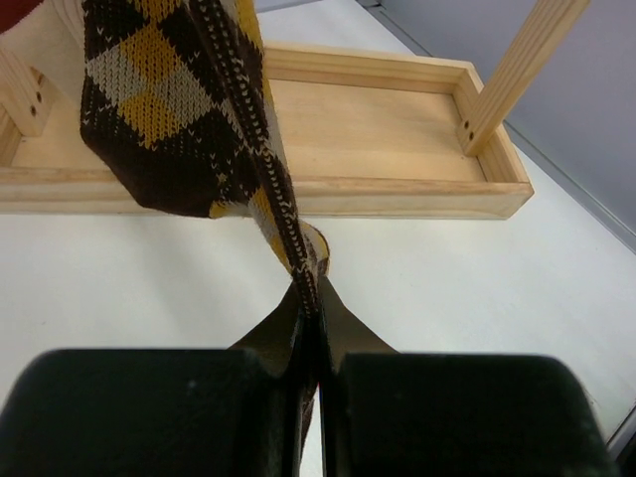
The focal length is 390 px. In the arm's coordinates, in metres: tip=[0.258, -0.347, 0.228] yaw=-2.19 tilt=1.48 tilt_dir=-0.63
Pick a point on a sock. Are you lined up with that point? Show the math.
Sock: pixel (169, 99)
Going straight down, the gripper lands at: (270, 404)
Offset right in the picture ≈ -0.051 m
Offset up in the picture ≈ 0.026 m
Picture right, in the arm's axes = (cos(yaw), sin(yaw)) = (cos(-2.19), sin(-2.19)) = (-0.580, -0.814)
Picture up, in the arm's axes = (-sin(yaw), cos(yaw)) = (0.814, -0.580)
Move = offset right · picture right + offset up · picture up = -0.051 · (-0.580, -0.814) + 0.026 · (0.814, -0.580) = (0.051, 0.026) m
Target = tip + move = (0.258, -0.347) + (0.051, 0.026) = (0.309, -0.321) m
Distance to move = √(0.051² + 0.026²) = 0.057 m
Lined up (within 0.02 m)? 0.057 ≥ 0.02, so no
